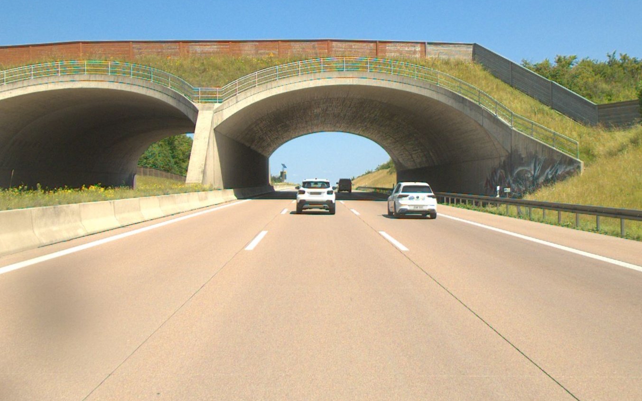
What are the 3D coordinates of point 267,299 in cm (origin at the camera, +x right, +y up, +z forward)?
(-70, -122, 999)

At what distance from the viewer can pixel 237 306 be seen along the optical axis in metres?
9.34

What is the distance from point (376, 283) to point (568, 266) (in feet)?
14.7

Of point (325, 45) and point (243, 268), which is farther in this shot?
point (325, 45)

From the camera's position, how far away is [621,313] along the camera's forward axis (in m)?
9.13

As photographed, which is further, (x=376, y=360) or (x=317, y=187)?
(x=317, y=187)

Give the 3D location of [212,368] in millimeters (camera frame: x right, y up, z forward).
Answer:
(-891, -1318, 6371)

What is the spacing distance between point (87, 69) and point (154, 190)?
29190mm

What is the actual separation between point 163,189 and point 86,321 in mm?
26132

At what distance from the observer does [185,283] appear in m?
11.4

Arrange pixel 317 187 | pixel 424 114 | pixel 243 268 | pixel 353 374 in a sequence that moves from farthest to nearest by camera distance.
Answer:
pixel 424 114
pixel 317 187
pixel 243 268
pixel 353 374

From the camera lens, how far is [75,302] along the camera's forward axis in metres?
9.65

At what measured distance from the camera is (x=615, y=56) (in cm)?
6235

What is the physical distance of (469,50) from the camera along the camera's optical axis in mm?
62510

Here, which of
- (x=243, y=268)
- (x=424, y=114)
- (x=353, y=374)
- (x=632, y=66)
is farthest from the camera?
(x=424, y=114)

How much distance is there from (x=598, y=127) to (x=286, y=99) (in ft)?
79.6

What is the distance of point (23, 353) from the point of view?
6841 mm

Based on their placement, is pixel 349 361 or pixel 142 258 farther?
pixel 142 258

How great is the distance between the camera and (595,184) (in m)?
37.1

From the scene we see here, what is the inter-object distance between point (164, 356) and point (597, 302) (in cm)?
597

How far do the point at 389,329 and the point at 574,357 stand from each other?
1.96 m

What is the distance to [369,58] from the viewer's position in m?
61.2

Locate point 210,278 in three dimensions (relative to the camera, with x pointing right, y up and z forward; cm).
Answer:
(-171, -115, 1195)
